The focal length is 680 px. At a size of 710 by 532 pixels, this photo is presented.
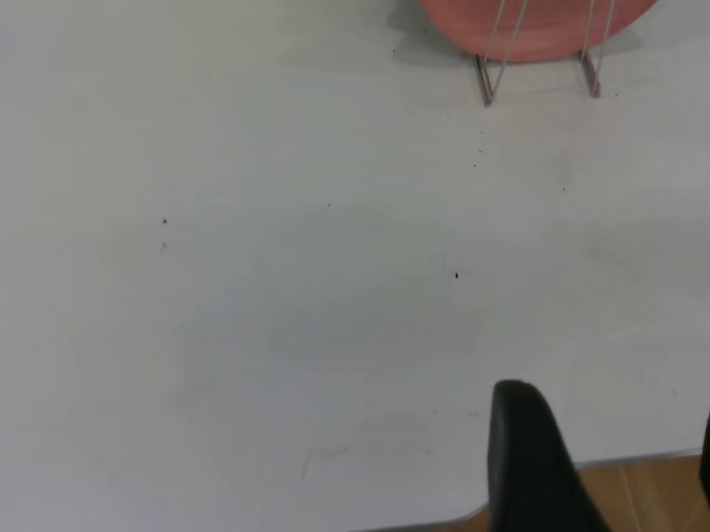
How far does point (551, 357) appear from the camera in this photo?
441 mm

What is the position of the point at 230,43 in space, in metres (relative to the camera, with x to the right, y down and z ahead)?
(-0.110, -0.192, 0.568)

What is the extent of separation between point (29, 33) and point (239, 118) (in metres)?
0.207

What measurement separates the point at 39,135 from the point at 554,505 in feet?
1.779

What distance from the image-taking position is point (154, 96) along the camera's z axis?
1.792 feet

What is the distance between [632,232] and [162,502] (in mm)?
357

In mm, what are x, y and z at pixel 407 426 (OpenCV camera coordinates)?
(28, 95, 424)

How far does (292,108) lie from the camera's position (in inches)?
21.13

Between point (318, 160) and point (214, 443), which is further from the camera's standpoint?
point (318, 160)

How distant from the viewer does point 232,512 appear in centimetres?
40.6

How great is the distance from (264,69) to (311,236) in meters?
0.162

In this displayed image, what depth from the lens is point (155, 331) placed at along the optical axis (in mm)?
458

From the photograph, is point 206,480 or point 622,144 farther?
point 622,144

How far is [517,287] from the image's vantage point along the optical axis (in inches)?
18.23

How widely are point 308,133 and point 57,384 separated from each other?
0.252 m

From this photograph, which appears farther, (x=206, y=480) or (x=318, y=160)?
(x=318, y=160)

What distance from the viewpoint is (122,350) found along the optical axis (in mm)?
454

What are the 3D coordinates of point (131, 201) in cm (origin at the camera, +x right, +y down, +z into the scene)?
(-17.0, -5.4, 50.4)

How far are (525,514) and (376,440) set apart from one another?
1.129 ft

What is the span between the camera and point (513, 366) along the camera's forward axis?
43.9cm

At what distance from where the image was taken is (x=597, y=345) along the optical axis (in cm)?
44.3
